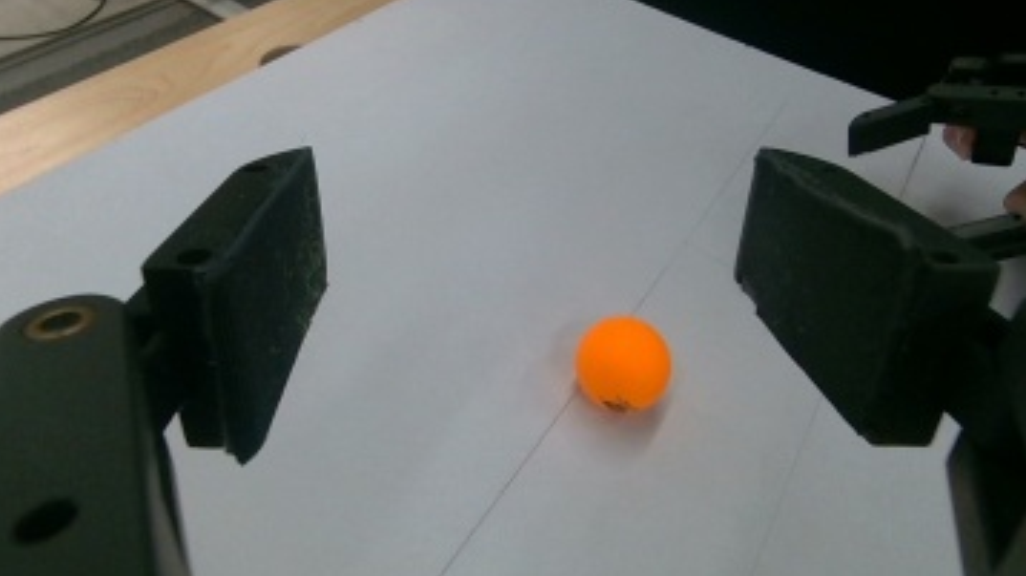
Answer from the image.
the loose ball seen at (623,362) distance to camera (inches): 9.8
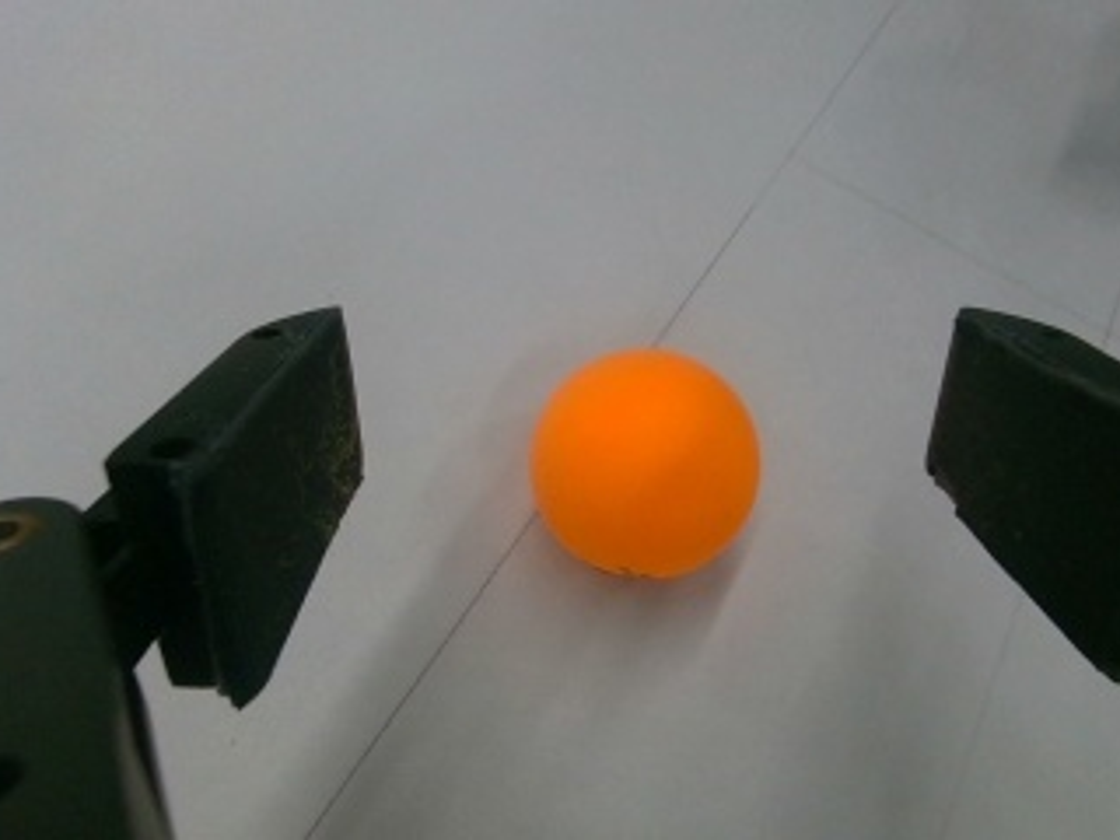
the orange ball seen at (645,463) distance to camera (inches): 4.6
